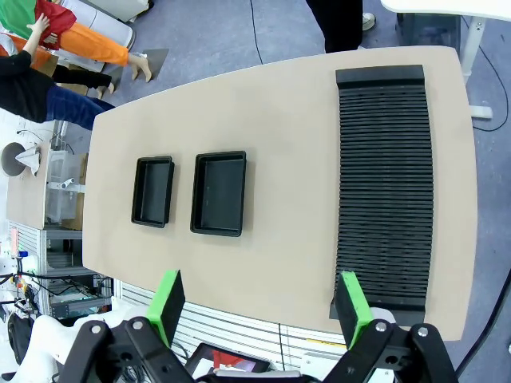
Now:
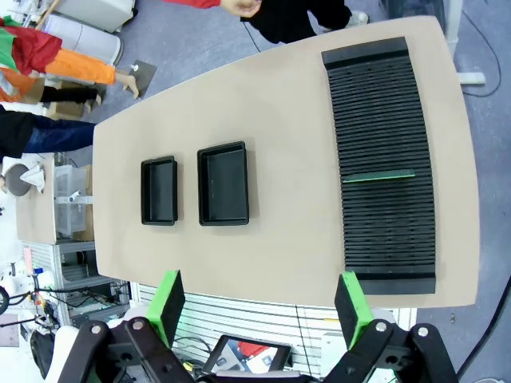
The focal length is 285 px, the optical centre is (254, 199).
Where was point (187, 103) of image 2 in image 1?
[191, 105]
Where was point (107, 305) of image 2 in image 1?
[88, 296]
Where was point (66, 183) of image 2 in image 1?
[60, 169]
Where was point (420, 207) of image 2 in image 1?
[417, 240]
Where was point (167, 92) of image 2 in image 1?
[172, 91]
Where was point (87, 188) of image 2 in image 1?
[81, 176]
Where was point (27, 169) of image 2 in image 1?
[23, 150]
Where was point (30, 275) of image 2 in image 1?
[15, 257]
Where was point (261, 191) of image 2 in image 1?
[257, 204]
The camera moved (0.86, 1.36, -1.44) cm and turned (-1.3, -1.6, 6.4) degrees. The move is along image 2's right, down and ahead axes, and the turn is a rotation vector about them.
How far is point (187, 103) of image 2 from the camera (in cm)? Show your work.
In image 1: (191, 105)
Lens distortion: too large to triangulate
Estimated depth ≈ 75.8 cm
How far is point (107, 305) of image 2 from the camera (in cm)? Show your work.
In image 1: (88, 296)
Lens distortion: too large to triangulate
Estimated depth ≈ 214.0 cm
